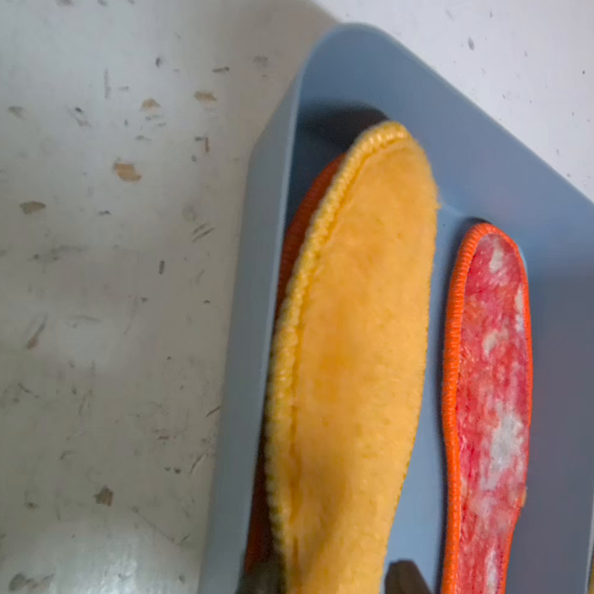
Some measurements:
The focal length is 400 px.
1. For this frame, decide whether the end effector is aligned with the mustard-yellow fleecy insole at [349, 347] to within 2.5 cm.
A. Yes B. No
B. No
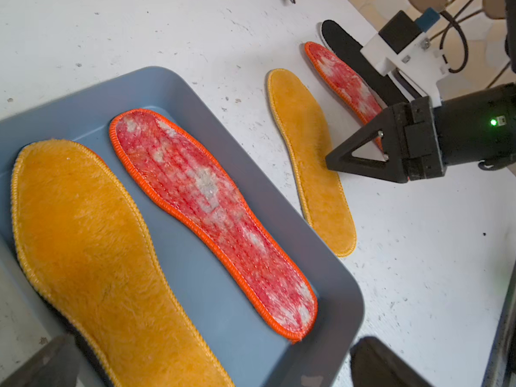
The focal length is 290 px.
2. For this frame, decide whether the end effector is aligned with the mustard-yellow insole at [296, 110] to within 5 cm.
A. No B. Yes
A. No
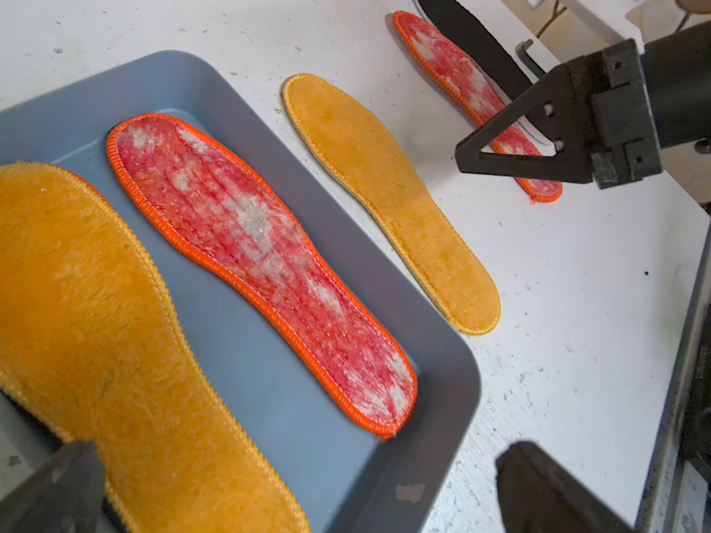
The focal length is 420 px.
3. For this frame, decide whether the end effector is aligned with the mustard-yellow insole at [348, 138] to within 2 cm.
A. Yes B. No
B. No
